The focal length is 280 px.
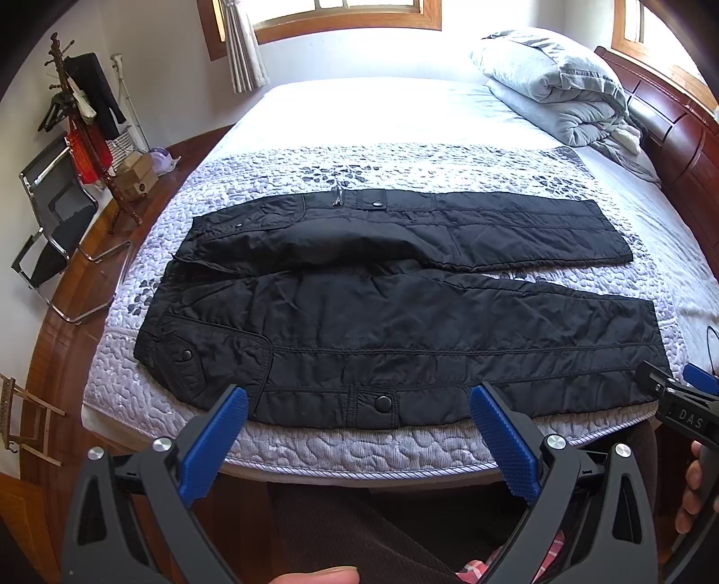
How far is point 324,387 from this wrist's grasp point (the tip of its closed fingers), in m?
0.163

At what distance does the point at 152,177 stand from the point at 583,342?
108.66 inches

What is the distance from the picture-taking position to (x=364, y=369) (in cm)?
29.0

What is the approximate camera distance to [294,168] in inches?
21.35

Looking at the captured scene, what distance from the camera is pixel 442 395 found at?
27.6 cm

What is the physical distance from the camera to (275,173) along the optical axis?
535mm

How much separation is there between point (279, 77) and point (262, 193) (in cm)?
201.1

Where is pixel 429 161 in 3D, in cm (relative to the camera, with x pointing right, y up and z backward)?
(15.5, 31.9, -54.0)

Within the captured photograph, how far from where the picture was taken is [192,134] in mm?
1921

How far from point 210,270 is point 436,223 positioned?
0.360 metres

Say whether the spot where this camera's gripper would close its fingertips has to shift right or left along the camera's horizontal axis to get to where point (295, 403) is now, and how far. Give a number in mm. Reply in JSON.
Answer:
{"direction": "left", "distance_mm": 68}

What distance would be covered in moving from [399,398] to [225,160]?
73.8cm

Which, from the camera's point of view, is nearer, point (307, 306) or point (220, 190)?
point (307, 306)

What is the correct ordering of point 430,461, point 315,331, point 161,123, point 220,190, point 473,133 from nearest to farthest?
1. point 430,461
2. point 315,331
3. point 220,190
4. point 473,133
5. point 161,123

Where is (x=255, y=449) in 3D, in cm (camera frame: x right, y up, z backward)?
(-12.0, -16.6, -27.0)

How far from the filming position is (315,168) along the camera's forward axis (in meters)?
0.535

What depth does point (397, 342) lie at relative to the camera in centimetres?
30.9

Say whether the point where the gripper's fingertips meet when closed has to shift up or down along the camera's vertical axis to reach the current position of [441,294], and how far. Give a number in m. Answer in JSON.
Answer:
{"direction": "up", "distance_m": 0.048}

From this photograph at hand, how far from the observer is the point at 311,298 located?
333 millimetres

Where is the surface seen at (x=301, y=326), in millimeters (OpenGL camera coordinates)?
(-68, -25, -317)

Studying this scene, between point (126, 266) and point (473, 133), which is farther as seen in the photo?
point (126, 266)

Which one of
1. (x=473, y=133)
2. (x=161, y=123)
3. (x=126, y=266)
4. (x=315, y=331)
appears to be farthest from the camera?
(x=161, y=123)

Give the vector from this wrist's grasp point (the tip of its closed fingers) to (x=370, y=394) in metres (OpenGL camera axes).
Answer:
(0.012, -0.059, -0.148)

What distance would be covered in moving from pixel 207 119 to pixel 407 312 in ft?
8.960

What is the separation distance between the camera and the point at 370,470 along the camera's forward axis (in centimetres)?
25.1

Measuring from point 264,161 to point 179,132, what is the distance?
2.392 metres
